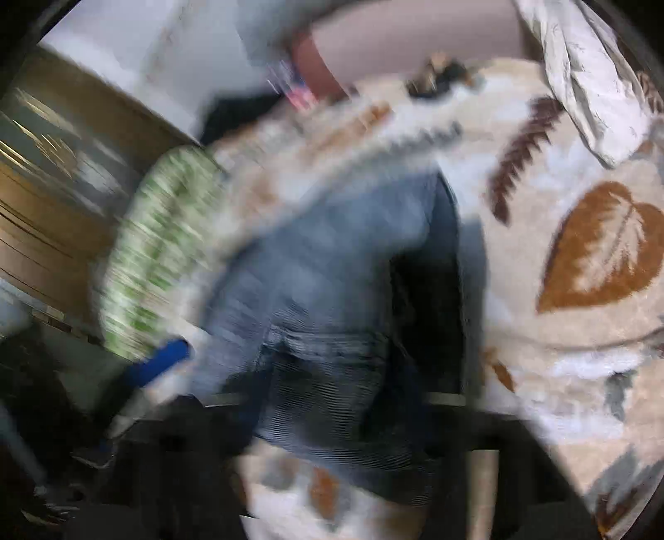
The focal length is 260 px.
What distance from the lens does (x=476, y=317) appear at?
0.522 ft

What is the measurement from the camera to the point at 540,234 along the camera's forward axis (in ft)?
0.489

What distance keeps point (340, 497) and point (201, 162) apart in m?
0.644

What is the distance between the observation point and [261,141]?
1.599 feet

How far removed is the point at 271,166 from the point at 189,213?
21.4 centimetres

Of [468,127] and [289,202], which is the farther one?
[289,202]

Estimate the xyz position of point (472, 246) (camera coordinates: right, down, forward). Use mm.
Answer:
(114, -31, 181)

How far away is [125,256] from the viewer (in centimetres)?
38.9

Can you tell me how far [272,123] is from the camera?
0.511 meters

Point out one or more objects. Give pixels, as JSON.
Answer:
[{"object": "pants", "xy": [332, 291]}, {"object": "wooden wardrobe", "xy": [54, 175]}]

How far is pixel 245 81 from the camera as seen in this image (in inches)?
26.80

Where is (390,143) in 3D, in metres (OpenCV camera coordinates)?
(0.076, -0.179, 0.284)

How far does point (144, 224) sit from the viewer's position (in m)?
0.412

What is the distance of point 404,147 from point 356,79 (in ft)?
0.906

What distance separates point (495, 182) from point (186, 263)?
1.799 ft

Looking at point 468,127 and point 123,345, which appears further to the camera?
point 123,345

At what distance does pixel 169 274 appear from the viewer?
45.2cm

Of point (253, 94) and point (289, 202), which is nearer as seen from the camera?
point (289, 202)
